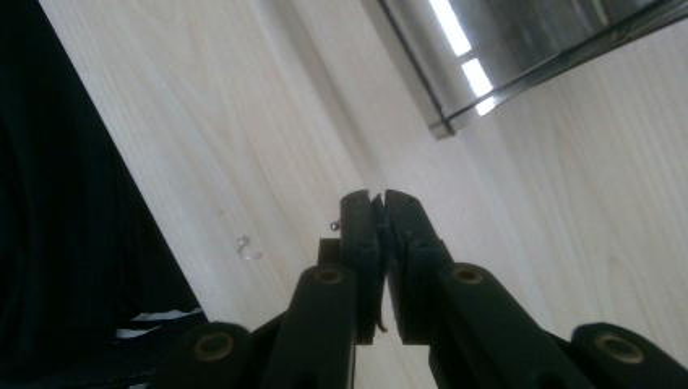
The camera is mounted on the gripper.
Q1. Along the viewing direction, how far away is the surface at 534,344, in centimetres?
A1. 5.3 cm

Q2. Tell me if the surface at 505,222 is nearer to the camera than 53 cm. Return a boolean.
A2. true

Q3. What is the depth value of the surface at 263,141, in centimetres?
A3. 21.5 cm

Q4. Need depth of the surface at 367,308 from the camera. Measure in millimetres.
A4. 78 mm

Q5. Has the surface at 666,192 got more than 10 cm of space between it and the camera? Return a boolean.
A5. true

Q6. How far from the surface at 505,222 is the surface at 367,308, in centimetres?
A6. 18.1 cm

